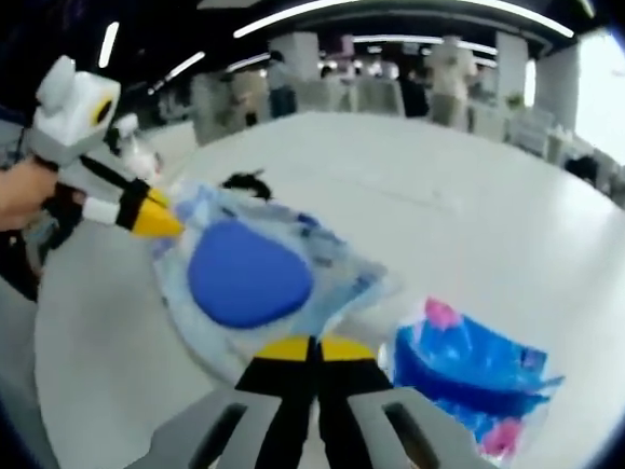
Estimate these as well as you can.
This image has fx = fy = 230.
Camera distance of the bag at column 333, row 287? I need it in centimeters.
I'd estimate 13.6 cm.
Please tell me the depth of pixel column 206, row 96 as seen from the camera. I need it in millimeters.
Estimated at 3941 mm.
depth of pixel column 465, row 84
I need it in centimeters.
Depth: 153.3 cm.
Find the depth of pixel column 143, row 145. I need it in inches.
It's roughly 9.6 in from the lens.
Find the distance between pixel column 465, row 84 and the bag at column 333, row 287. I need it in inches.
Approximately 101.1 in.
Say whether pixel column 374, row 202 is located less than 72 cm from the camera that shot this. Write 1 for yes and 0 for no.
1
